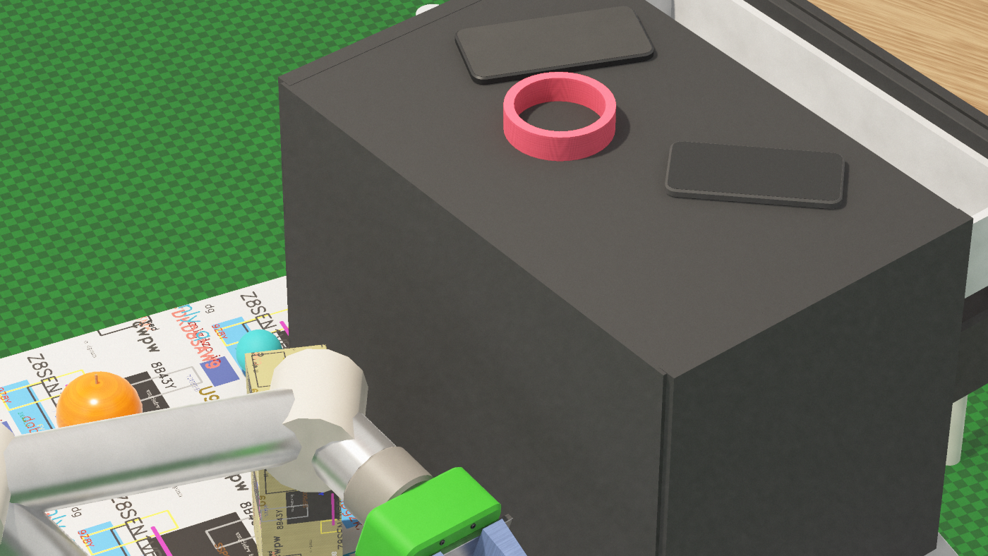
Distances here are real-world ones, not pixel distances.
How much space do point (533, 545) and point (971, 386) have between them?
0.403 meters

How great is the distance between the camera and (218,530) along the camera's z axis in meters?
3.047

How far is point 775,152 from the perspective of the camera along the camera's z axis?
112.75 inches

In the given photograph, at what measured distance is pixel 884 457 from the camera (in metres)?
2.903

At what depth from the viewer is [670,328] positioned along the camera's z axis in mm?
2698

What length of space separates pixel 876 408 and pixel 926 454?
110mm

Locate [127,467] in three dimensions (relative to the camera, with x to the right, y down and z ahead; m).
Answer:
(-0.278, 0.144, 2.660)

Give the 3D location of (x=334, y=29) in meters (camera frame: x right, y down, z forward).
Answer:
(-0.222, -0.346, 4.875)

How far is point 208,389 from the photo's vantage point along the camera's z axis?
3195 millimetres

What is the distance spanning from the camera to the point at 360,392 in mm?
2794

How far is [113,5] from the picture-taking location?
16.139 ft

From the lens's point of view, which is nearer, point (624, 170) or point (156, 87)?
point (624, 170)

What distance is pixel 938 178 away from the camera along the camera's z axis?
2.982 m

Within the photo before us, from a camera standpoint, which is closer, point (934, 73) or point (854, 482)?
point (854, 482)

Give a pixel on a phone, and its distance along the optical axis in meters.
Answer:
[553, 44], 2.984 meters

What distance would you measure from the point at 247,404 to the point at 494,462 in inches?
10.64

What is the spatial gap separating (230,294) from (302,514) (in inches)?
15.99

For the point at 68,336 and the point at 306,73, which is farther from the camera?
the point at 68,336
